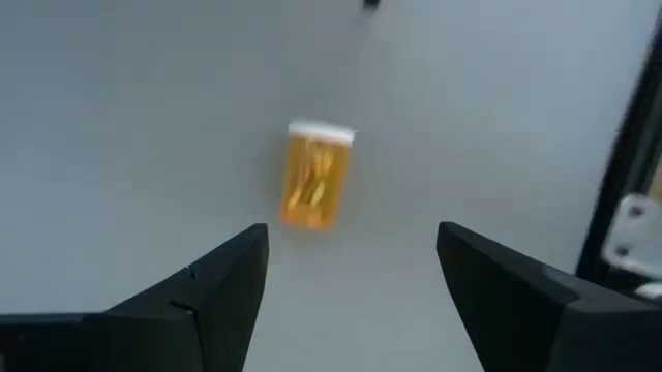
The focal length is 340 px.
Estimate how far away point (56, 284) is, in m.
0.272
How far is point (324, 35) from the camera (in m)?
0.262
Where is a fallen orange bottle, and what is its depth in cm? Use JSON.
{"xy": [313, 185], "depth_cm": 24.0}
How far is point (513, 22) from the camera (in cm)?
26.1
